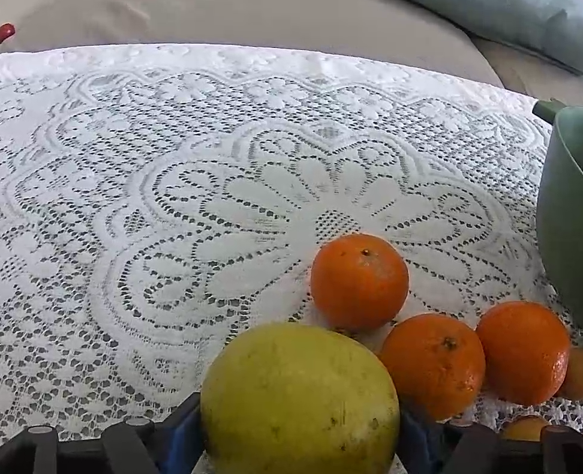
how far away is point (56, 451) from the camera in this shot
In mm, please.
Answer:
77 millimetres.
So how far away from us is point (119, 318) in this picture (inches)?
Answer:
7.5 inches.
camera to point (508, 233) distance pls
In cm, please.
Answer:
26.6 centimetres.
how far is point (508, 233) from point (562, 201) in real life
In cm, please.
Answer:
7.5 centimetres.
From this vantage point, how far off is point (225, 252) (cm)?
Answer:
22.7 centimetres.
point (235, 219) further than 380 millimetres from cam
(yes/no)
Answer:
No.
